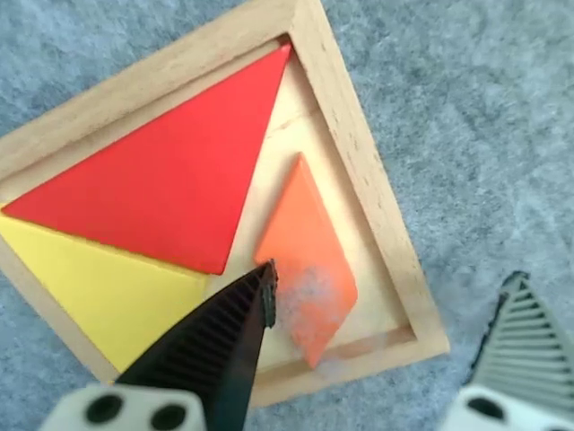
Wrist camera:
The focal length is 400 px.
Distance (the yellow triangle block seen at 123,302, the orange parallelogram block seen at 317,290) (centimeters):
6.1
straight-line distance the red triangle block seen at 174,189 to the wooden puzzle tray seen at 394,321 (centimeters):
8.3
